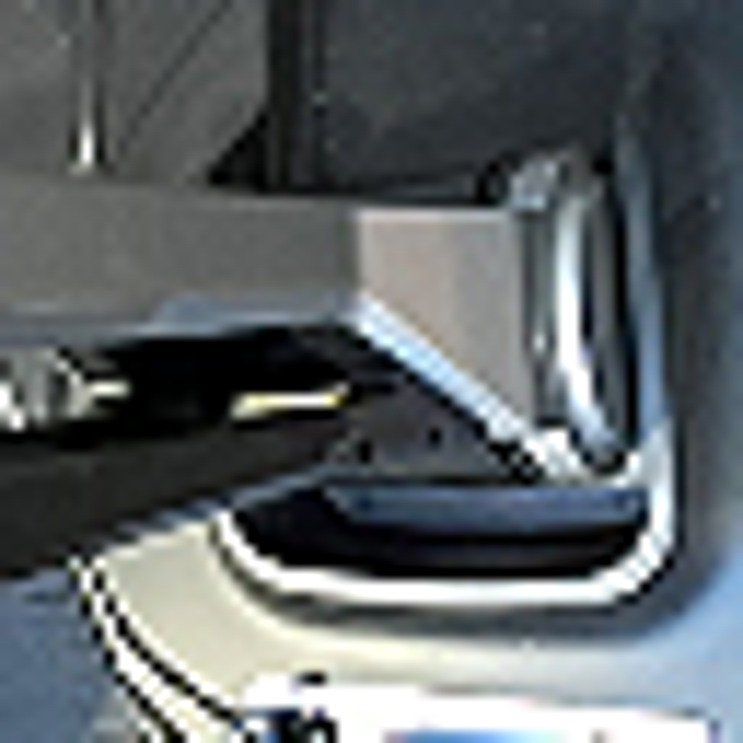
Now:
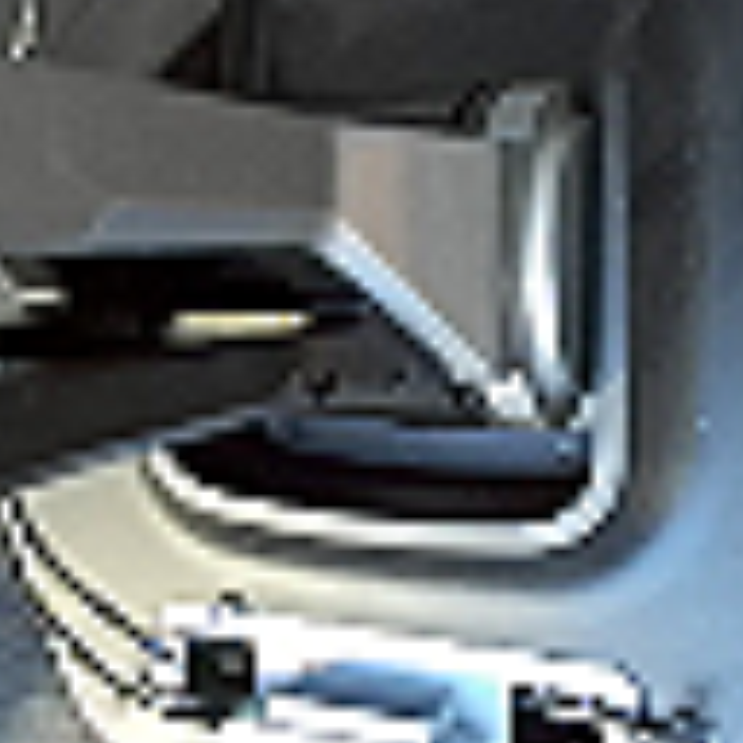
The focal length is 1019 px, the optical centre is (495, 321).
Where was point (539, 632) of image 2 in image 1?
[611, 685]
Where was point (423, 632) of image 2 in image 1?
[498, 693]
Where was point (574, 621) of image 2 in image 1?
[644, 671]
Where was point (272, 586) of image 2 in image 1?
[348, 657]
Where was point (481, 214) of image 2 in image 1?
[505, 280]
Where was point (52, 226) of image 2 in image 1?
[101, 315]
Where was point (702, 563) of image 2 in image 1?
out of view
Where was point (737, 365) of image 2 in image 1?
out of view
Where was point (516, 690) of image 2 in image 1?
out of view
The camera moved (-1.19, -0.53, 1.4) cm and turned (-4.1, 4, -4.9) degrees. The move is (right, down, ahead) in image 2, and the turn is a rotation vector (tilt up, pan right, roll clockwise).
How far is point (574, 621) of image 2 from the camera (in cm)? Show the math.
Same point in image 1: (644, 671)
Lens distortion: small
Without the rotation = (644, 671) rotated by (4.1, -4, 4.9) degrees = (543, 597)
Shift in x = 543 - 574 = -31 px
Pixels from centre = 543 - 495 = 48 px
Depth = (focal length × move right - pixels from centre × move ahead) / shift = (1019 × (-1.19) - 48 × 1.4) / (-31) = (-1212.61 - 67.2) / (-31) = -1279.81 / (-31) = 41.3 cm
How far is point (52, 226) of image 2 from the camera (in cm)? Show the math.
Same point in image 1: (101, 315)
Lens distortion: small
Without the rotation = (101, 315) rotated by (4.1, -4, 4.9) degrees = (20, 203)
Shift in x = 20 - 52 = -32 px
Pixels from centre = 20 - 495 = -475 px
Depth = (focal length × move right - pixels from centre × move ahead) / shift = (1019 × (-1.19) - (-475) × 1.4) / (-32) = (-1212.61 - (-665)) / (-32) = -547.61 / (-32) = 17.1 cm
